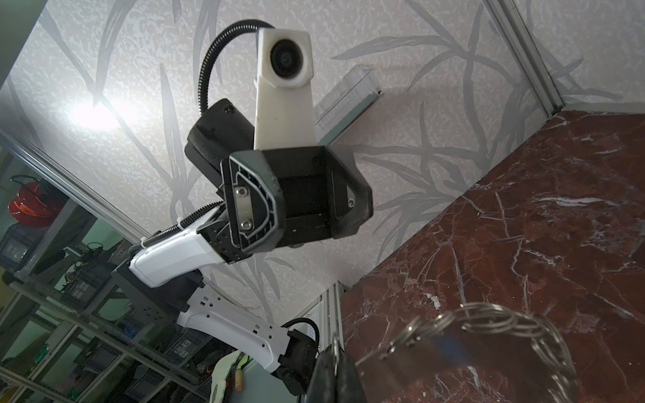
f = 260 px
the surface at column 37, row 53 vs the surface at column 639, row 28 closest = The surface at column 639, row 28
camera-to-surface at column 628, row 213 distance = 14.0 inches
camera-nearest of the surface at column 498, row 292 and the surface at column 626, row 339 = The surface at column 626, row 339
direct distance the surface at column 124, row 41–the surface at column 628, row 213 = 38.7 inches
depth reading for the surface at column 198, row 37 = 24.5 inches
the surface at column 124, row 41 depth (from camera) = 24.6 inches
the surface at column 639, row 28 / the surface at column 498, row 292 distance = 17.7 inches
